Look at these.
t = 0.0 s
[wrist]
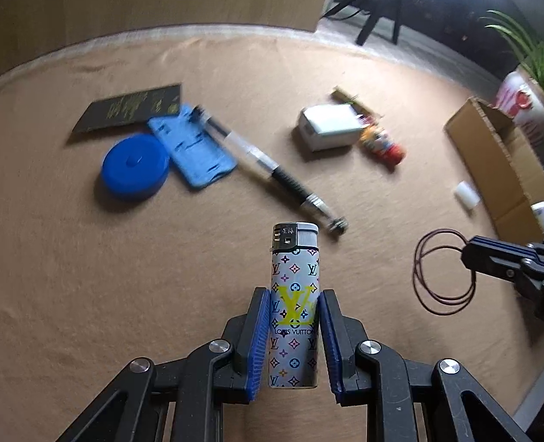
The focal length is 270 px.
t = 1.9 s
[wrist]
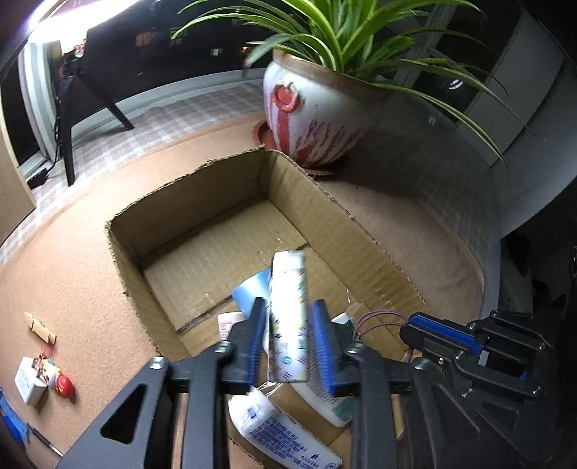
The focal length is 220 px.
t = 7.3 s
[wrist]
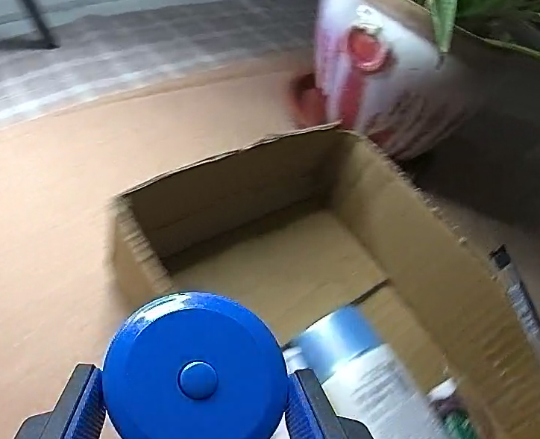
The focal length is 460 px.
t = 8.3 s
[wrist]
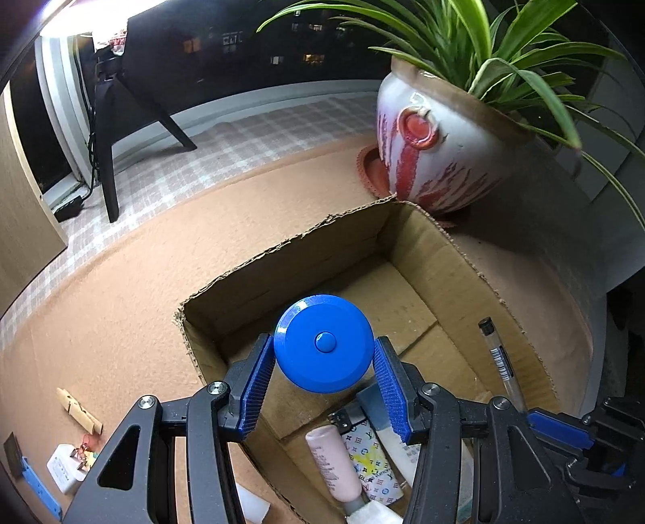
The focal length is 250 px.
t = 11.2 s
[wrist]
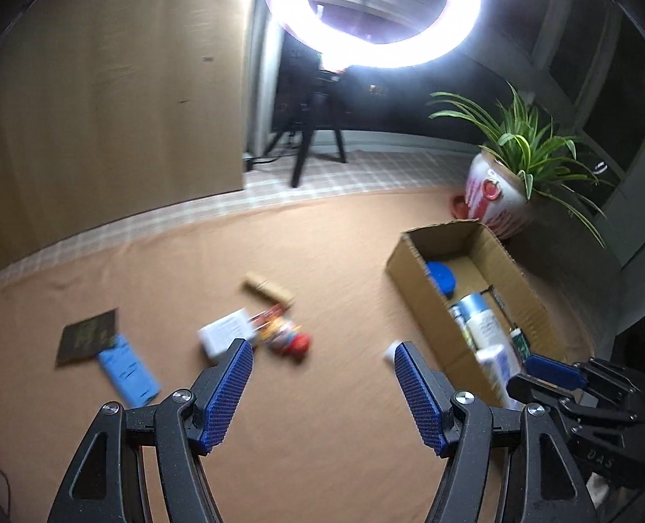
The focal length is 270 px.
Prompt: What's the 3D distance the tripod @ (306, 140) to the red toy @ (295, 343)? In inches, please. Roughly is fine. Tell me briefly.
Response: Roughly 12 inches.

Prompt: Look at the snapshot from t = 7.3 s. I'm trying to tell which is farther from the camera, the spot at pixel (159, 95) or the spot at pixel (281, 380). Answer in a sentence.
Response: The more distant is the spot at pixel (159, 95).

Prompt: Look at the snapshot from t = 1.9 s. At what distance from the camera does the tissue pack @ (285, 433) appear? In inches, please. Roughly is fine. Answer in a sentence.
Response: The camera is 3 inches from the tissue pack @ (285, 433).

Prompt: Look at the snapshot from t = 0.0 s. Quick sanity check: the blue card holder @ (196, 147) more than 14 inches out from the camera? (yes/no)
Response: No

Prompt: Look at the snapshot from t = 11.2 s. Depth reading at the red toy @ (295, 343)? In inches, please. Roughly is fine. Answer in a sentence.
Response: It's 9 inches away.

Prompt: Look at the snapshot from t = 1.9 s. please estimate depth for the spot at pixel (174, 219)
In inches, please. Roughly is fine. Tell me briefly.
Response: 7 inches from the camera.

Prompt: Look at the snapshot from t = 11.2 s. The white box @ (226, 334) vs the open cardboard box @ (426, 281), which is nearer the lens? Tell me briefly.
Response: Looks like the white box.

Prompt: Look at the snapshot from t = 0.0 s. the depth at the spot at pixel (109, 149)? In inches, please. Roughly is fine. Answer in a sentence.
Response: The depth is 7 inches.

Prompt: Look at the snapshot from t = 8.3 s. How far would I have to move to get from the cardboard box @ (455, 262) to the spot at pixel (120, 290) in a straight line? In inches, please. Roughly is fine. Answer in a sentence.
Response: My estimate is 11 inches.

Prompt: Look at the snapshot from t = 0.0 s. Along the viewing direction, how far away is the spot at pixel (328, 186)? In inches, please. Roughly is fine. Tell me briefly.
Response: 8 inches, roughly.

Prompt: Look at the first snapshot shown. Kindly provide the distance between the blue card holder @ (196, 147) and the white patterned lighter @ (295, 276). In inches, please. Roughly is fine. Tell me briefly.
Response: Roughly 5 inches.

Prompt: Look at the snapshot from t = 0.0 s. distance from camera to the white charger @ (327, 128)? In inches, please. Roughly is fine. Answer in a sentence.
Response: It's about 8 inches away.

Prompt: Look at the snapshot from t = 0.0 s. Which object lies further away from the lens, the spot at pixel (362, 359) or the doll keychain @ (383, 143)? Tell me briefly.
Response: The doll keychain @ (383, 143).

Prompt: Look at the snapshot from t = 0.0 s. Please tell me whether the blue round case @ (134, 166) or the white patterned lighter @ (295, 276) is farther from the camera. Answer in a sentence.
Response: The blue round case is the farther one.

